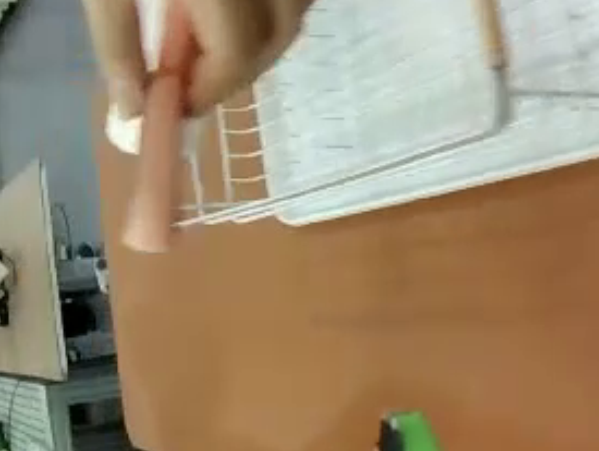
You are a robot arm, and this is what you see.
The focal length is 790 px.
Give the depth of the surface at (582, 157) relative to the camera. Approx. 48.9 cm.
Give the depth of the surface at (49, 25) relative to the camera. Approx. 418.7 cm.
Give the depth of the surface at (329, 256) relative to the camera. Approx. 76.7 cm.
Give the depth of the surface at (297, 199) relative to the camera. Approx. 78.8 cm.
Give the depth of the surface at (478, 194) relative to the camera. Approx. 60.0 cm.
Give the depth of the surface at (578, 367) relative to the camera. Approx. 52.6 cm.
